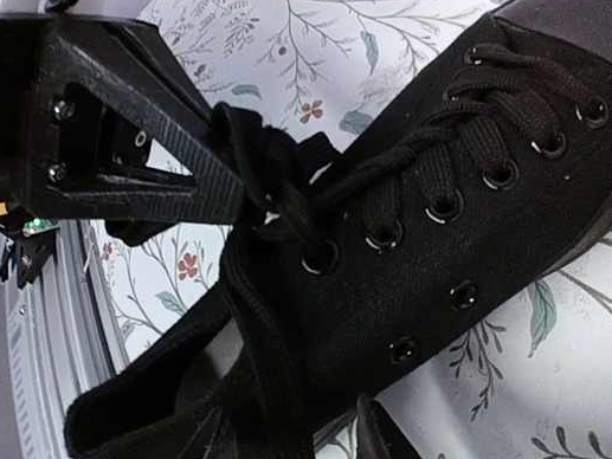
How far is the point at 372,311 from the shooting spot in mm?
92

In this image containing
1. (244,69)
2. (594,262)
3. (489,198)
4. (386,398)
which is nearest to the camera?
(489,198)

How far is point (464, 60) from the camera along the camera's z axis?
119mm

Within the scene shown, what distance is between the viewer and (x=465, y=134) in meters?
0.096

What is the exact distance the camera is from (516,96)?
0.094 metres

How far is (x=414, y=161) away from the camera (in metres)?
0.099

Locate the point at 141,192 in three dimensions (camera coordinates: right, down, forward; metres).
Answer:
(-0.048, -0.011, 0.110)

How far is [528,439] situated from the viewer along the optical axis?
0.102 metres

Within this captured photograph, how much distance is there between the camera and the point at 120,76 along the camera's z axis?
0.096m

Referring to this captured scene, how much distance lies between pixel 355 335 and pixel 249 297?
27 millimetres

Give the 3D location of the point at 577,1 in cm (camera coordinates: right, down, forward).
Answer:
(9.0, -7.3, 9.6)

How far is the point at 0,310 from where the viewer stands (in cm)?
34.8

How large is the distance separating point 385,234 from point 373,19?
0.522 ft

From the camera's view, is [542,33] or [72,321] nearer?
[542,33]

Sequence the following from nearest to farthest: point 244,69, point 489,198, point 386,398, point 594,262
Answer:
point 489,198, point 594,262, point 386,398, point 244,69

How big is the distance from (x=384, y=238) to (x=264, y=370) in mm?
43

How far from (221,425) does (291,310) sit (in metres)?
0.033

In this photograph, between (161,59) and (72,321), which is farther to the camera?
(72,321)

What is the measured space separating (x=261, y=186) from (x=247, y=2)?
0.826 ft

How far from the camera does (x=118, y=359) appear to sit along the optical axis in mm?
213

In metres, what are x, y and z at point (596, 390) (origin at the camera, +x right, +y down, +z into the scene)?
(0.090, 0.050, 0.096)

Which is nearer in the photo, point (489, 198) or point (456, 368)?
point (489, 198)

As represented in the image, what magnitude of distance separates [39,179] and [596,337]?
0.184m
